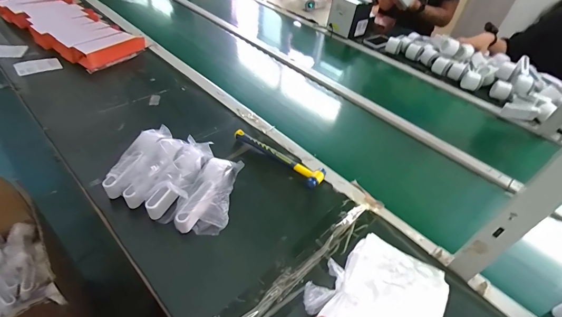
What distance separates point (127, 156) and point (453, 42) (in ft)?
3.879

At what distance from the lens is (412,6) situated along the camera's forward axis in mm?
1367

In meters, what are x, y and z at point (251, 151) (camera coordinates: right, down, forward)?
(-0.071, -0.016, 0.727)

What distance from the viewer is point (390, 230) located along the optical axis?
59.3cm

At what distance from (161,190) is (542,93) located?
1239mm

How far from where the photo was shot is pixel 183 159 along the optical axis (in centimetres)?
59.0

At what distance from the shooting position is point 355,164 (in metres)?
1.134

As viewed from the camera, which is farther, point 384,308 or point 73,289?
point 73,289

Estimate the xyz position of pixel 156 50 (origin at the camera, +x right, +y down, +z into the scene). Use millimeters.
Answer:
(-425, -368, 1021)

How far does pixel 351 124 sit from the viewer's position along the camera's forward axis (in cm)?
109.2

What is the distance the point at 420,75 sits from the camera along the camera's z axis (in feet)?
3.771

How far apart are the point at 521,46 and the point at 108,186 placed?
162.9 cm

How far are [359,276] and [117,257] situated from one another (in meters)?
1.227

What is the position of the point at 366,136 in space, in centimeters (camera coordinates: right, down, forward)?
(30.8, -7.9, 108.1)

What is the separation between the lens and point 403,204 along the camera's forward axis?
1.039 m

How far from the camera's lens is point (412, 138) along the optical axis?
0.955 metres

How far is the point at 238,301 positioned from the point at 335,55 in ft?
3.989

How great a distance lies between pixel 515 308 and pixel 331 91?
2.404 ft

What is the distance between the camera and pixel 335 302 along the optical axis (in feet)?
1.471

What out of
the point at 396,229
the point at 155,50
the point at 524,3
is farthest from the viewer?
the point at 524,3

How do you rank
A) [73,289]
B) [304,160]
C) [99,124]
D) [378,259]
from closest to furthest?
[378,259] < [304,160] < [99,124] < [73,289]

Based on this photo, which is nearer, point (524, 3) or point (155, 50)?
point (155, 50)

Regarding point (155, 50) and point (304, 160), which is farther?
point (155, 50)
